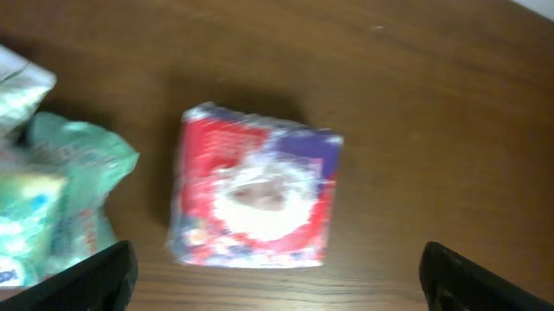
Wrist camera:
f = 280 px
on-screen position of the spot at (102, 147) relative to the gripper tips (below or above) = above
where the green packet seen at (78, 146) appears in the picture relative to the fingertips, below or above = above
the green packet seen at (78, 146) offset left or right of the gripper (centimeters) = left: 14
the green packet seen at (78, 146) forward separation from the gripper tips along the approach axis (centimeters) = 11
